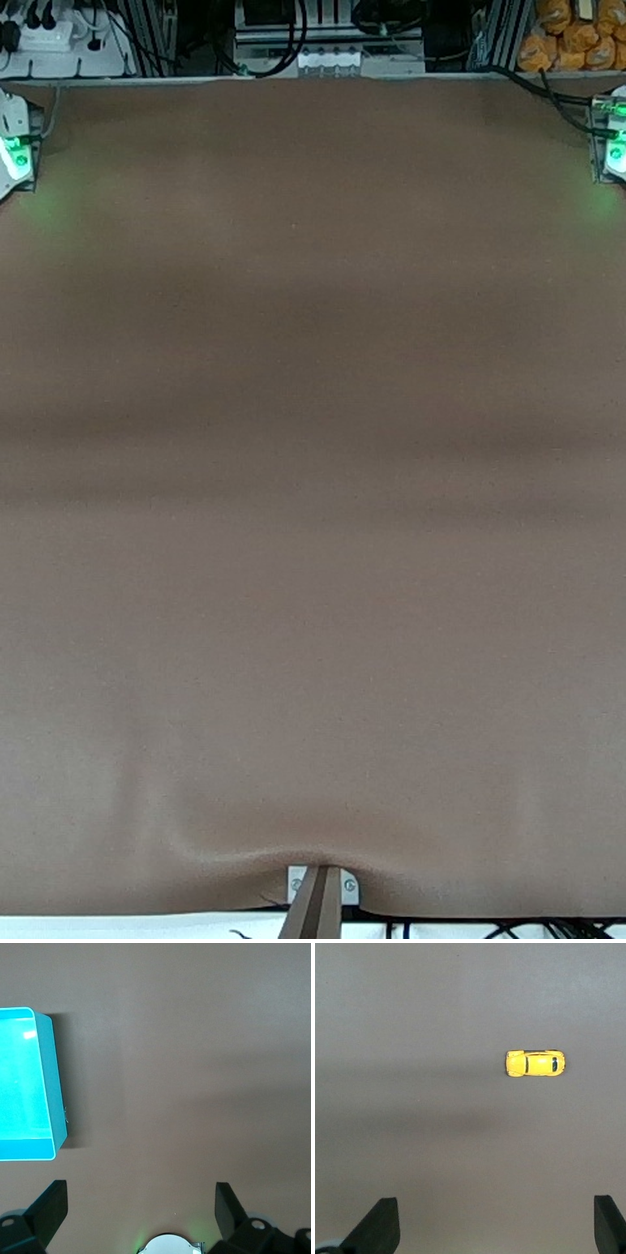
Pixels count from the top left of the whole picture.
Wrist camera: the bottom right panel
1. Is the car located at 534,1063 further left than the gripper is?
No.
2. From the tips of the fingers, how far forward along the approach axis is the car located at 534,1063?
Approximately 41.8 cm.
